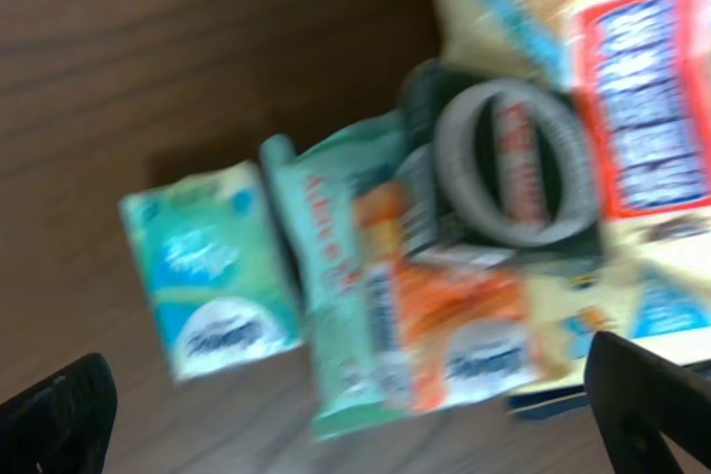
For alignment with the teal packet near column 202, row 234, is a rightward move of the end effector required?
No.
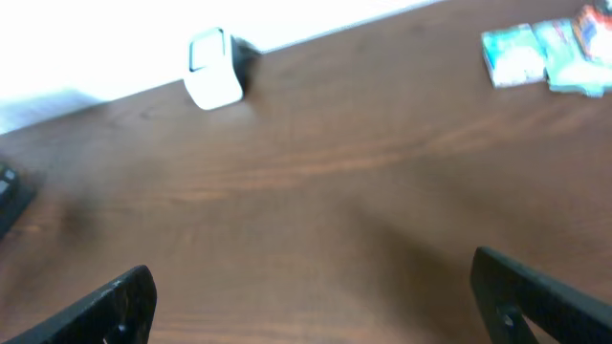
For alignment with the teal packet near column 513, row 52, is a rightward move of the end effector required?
Yes.
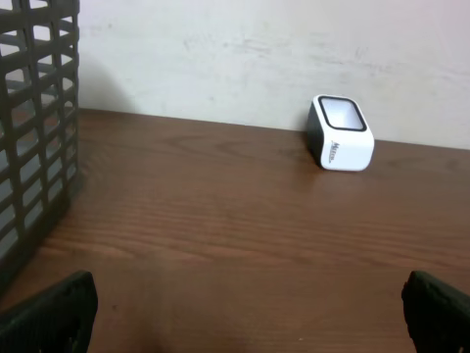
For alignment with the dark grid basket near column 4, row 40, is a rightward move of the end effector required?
No.
